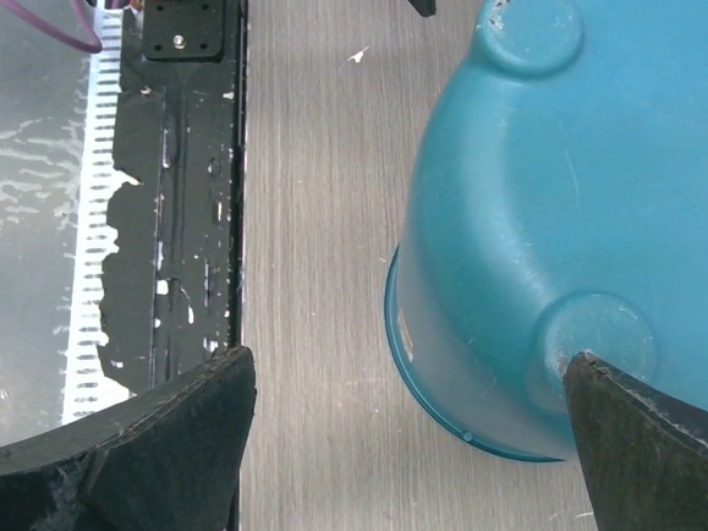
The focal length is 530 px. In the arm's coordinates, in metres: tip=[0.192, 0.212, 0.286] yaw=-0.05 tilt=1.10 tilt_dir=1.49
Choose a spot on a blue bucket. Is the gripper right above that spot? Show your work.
Blue bucket: at (675, 219)
Spot straight below the gripper: (394, 400)
Offset right in the picture ≈ 0.085 m
Offset up in the picture ≈ 0.046 m
Picture right, in the arm's axes = (cos(yaw), sin(yaw)) = (cos(-0.05), sin(-0.05)) = (0.999, -0.050)
Picture up, in the arm's axes = (-sin(yaw), cos(yaw)) = (0.050, 0.999)
Move = offset right × picture right + offset up × picture up = 0.085 × (0.999, -0.050) + 0.046 × (0.050, 0.999) = (0.087, 0.042) m
Goal = tip + move = (0.192, 0.212) + (0.087, 0.042) = (0.279, 0.254) m
Length of the move = √(0.087² + 0.042²) = 0.097 m
Lined up (within 0.02 m)? 0.097 ≥ 0.02, so no
